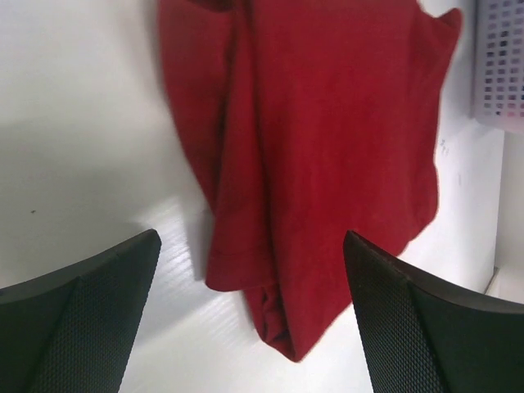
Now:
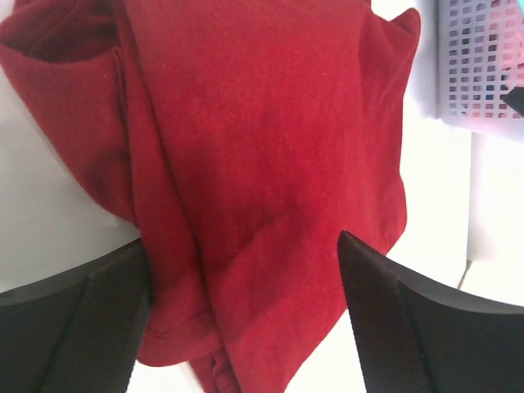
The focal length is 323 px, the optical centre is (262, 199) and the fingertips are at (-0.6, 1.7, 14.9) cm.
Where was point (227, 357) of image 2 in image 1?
[279, 295]
